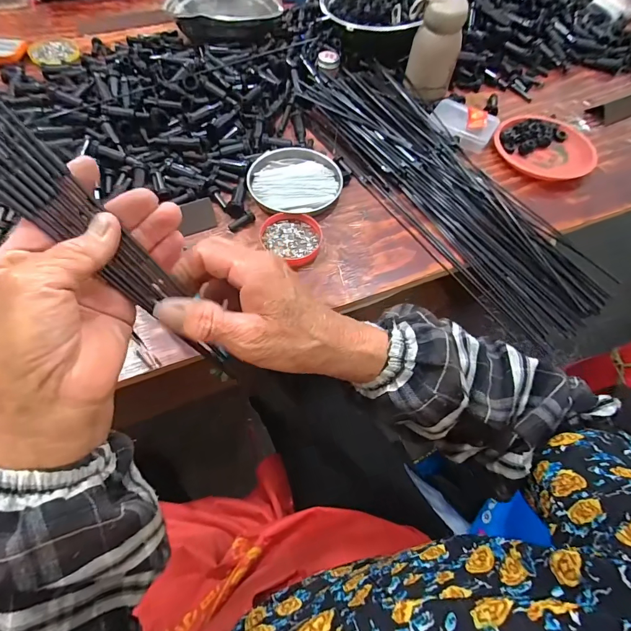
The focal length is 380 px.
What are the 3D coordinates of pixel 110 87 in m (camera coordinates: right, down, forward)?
(-0.330, -0.365, 0.604)

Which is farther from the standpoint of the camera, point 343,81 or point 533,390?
point 343,81

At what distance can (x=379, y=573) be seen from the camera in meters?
0.277

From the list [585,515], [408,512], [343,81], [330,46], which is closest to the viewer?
[585,515]

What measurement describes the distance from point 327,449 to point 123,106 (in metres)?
0.630

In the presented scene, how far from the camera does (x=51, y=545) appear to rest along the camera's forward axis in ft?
0.587

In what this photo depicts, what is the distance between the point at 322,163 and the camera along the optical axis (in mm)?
593

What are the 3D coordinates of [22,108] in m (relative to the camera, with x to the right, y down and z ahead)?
(-0.441, -0.312, 0.568)

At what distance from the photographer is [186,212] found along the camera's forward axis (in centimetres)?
50.5

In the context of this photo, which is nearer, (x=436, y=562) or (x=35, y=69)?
(x=436, y=562)

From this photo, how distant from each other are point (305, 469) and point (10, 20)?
1073 mm

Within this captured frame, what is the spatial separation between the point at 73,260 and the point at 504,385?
29.1 cm

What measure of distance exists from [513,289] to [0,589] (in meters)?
0.530

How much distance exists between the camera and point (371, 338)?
259 mm

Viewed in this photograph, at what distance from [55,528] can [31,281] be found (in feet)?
0.383

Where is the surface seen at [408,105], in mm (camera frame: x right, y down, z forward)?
(156, -353, 634)

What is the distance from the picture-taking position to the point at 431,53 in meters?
0.622

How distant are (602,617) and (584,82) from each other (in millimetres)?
926

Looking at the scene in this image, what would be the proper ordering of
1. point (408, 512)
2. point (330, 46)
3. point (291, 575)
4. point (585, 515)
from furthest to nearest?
point (330, 46), point (408, 512), point (291, 575), point (585, 515)

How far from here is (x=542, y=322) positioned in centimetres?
46.1

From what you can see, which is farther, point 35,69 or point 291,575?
point 35,69

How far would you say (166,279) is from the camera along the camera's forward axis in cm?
24.6

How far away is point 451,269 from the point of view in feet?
1.621
